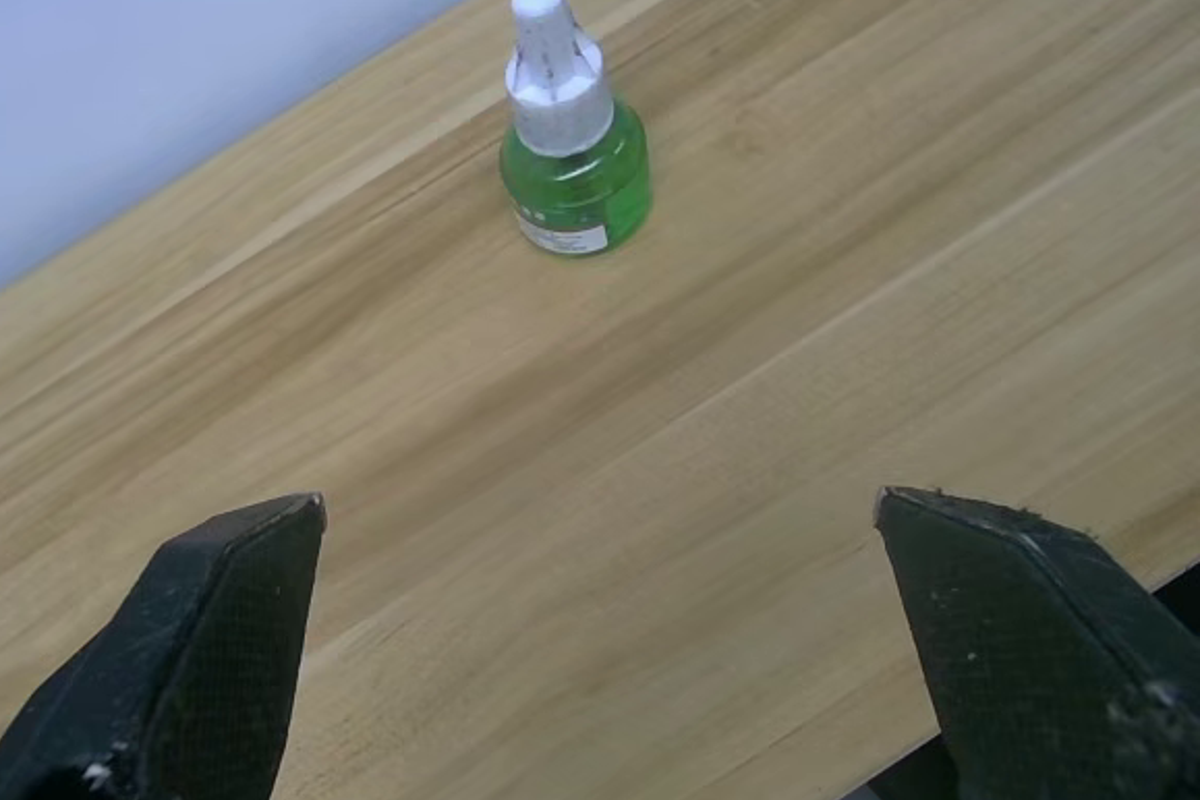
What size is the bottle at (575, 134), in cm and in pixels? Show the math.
Real size ≈ 7.1 cm
Endpoints: (575, 21), (575, 253)
Size in pixels = 253 - 21 = 232 px
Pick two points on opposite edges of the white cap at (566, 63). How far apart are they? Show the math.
Real size ≈ 2.8 cm
Endpoints: (506, 78), (601, 55)
Size in pixels = sqrt((601 - 506)^2 + (78 - 55)^2) = 98 px
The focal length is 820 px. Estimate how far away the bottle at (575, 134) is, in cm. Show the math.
Depth = focal length * real size / size in pixels = 820 * 7.1 / 232 = 25.1 cm
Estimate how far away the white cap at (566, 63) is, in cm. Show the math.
Depth = focal length * real size / size in pixels = 820 * 2.8 / 98 = 23.4 cm
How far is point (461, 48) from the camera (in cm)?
33.0
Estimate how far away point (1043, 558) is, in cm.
7.3
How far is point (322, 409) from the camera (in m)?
0.283
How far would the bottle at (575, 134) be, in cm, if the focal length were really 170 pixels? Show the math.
Depth = focal length * real size / size in pixels = 170 * 7.1 / 232 = 5.2 cm
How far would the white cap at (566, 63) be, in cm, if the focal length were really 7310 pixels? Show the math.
Depth = focal length * real size / size in pixels = 7310 * 2.8 / 98 = 208.9 cm
